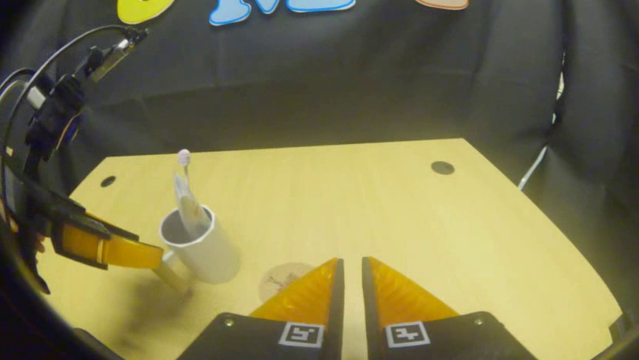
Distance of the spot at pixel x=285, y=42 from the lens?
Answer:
46.5 centimeters
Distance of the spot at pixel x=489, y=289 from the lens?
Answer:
22.9 centimeters
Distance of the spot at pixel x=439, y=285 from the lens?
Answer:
25.2 centimeters
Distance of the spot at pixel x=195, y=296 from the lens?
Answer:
24.9 centimeters
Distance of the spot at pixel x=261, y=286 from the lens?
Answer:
26.9 centimeters
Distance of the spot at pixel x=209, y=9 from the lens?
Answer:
43.2 centimeters
